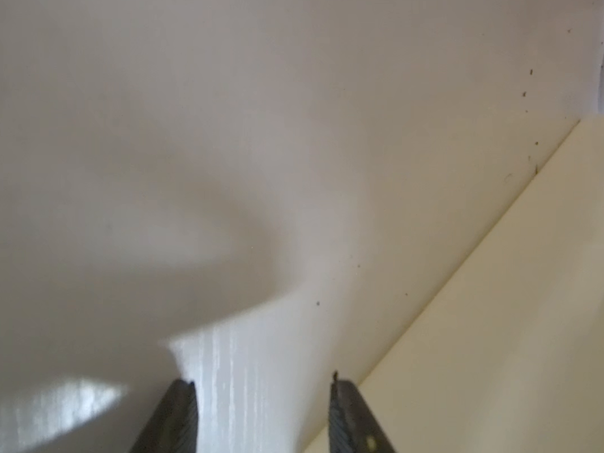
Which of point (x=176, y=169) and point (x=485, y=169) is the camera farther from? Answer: point (x=485, y=169)
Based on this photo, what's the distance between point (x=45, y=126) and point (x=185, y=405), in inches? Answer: about 2.4 in
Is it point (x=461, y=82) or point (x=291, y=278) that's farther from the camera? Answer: point (x=461, y=82)
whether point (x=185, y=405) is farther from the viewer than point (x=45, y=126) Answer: yes
